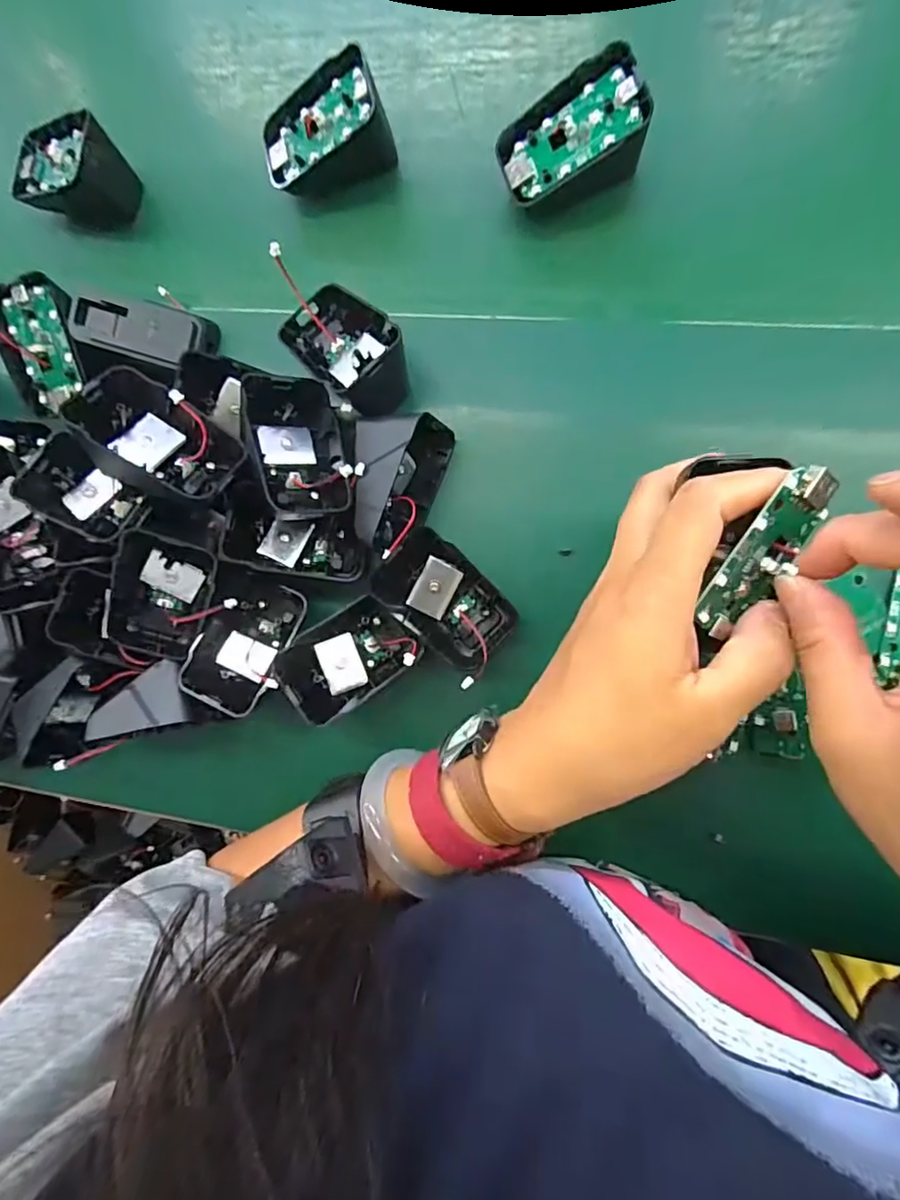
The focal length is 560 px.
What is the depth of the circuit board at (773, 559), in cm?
19.2
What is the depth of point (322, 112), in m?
0.280
